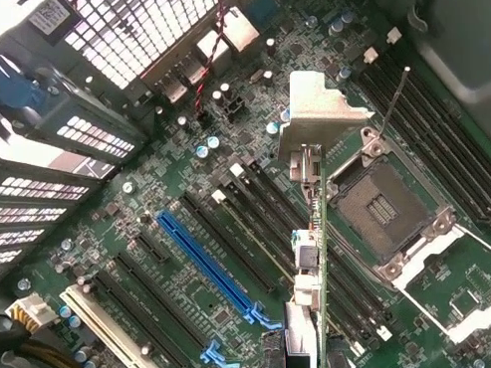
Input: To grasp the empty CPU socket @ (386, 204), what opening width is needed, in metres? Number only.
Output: 0.061
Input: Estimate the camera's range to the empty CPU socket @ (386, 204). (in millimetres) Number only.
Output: 275
